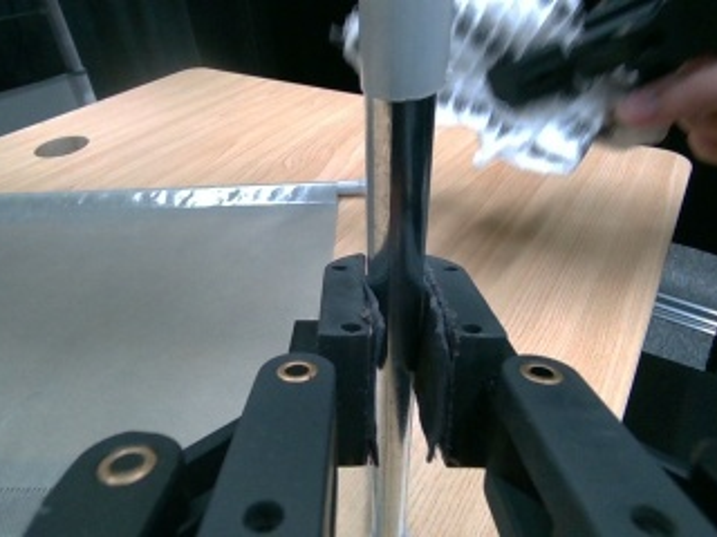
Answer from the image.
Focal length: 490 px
the cloth seen at (543, 144) range from camera - 253 millimeters
front-most of the spot at (653, 287), the thin upright frame post seen at (395, 211) - the thin upright frame post seen at (395, 211)
the thin upright frame post seen at (395, 211) to the spot at (359, 274) straight line - 24 millimeters
distance from the cloth seen at (543, 144) to the spot at (653, 287) - 108 millimeters
depth order the spot at (207, 482) vs the spot at (359, 274) - farther - the spot at (359, 274)
the spot at (227, 309) distance to camera - 276 millimeters
